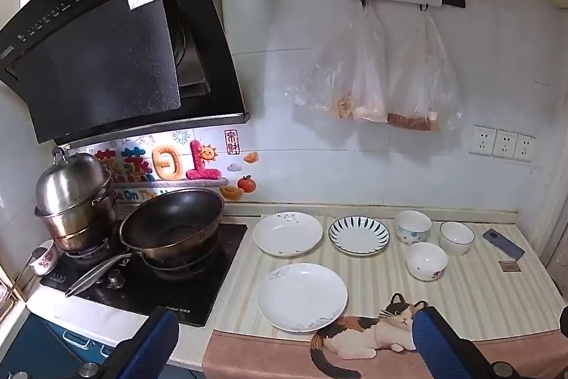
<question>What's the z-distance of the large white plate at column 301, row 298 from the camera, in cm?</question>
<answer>~66.1 cm</answer>
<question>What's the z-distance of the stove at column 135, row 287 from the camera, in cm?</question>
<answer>~69.2 cm</answer>
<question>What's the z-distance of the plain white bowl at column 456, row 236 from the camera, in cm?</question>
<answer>~75.9 cm</answer>
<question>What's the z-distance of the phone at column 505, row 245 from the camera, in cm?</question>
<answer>~73.9 cm</answer>
